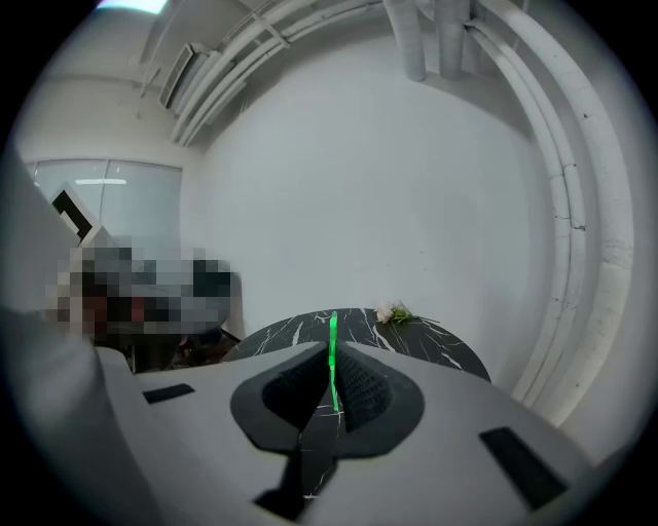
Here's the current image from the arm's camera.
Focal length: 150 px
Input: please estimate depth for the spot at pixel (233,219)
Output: It's about 1334 mm away.
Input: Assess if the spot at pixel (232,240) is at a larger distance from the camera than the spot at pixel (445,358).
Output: yes
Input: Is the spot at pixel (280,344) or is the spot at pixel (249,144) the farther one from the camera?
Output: It would be the spot at pixel (249,144).
